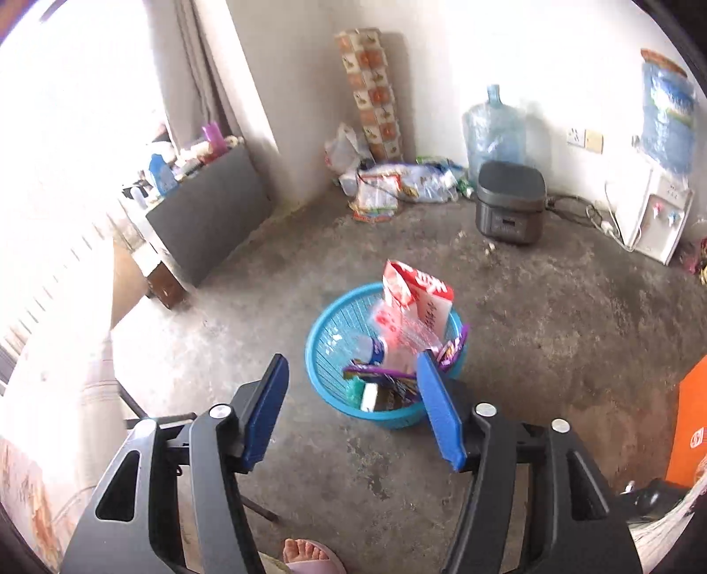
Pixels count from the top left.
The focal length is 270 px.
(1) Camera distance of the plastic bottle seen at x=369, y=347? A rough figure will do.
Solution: The depth is 45 cm.
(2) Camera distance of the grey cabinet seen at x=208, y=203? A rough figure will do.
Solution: The depth is 99 cm.
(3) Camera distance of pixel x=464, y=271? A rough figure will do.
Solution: The depth is 75 cm.
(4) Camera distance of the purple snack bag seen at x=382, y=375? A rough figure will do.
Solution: The depth is 40 cm.
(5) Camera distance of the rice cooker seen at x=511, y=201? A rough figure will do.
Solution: The depth is 65 cm.
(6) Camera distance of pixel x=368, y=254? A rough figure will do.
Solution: The depth is 91 cm.
